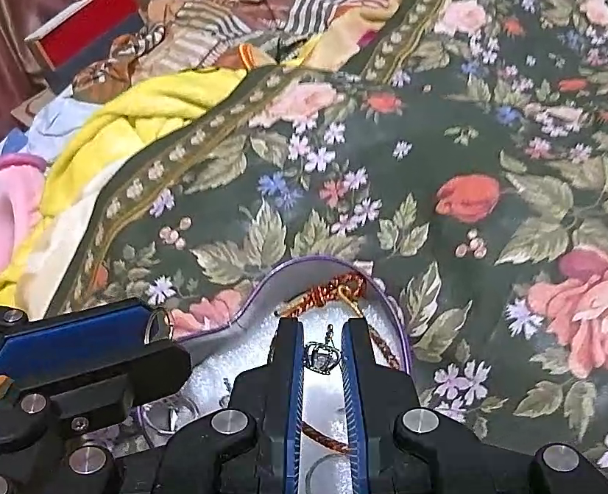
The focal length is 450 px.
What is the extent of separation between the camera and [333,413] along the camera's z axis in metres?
0.150

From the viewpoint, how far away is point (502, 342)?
0.155m

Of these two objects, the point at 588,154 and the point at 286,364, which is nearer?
the point at 286,364

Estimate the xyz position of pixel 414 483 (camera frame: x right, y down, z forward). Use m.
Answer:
(0.018, 0.040, 0.068)

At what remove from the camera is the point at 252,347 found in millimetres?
171

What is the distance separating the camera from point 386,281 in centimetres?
19.1

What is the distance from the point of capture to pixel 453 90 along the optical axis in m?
0.357

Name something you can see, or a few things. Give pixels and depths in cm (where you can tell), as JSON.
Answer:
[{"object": "box", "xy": [320, 260], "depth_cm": 17.3}, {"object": "small silver ring", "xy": [323, 356]}]

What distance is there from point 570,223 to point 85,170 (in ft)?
1.267

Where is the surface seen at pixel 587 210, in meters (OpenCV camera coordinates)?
(0.122, -0.014, 0.169)

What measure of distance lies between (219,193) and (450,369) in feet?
0.486

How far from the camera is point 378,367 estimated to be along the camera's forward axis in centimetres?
9.6

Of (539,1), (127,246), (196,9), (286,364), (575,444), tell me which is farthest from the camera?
(196,9)

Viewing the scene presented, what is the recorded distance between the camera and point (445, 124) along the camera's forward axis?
22.7 centimetres

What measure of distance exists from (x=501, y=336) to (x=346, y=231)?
0.288 ft

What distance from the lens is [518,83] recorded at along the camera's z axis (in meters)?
0.356

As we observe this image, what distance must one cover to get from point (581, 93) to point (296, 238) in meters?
0.300
